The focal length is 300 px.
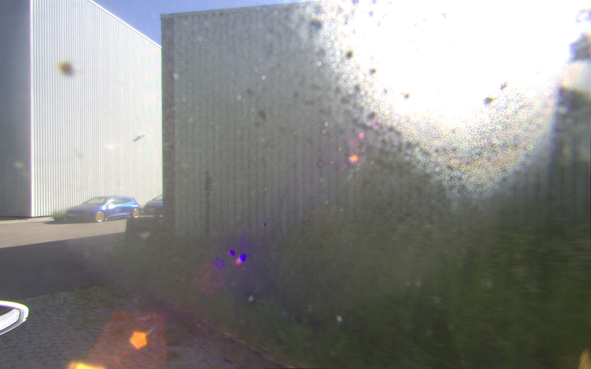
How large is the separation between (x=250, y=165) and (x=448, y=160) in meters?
4.17

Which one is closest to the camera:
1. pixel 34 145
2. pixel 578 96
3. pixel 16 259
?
pixel 578 96

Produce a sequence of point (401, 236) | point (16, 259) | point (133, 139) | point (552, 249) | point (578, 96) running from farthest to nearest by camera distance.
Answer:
1. point (133, 139)
2. point (16, 259)
3. point (578, 96)
4. point (401, 236)
5. point (552, 249)

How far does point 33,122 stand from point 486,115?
2257cm

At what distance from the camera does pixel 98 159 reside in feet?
71.2

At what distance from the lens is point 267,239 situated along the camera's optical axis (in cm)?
579

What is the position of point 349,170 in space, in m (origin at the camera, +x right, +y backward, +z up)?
(1.12, -6.35, 0.40)

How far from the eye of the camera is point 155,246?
6623 mm

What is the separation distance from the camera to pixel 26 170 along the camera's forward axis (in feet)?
58.4

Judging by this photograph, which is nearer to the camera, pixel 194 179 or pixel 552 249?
pixel 552 249

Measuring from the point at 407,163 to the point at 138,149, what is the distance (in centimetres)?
2484

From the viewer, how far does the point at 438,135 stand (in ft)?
19.4

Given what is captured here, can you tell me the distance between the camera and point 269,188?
684 cm

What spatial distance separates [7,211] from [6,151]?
3.49 meters

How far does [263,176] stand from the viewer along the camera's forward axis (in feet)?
22.5

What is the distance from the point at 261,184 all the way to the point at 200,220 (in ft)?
5.81

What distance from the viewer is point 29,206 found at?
696 inches

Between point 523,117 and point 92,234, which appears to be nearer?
point 523,117

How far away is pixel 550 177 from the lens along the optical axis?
542cm

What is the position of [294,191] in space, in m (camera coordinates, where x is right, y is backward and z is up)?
(-0.02, -6.68, -0.03)

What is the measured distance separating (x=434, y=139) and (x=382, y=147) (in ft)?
3.20

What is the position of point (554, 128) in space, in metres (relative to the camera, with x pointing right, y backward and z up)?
(4.63, -5.41, 1.06)

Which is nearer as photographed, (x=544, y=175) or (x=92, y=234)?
(x=544, y=175)
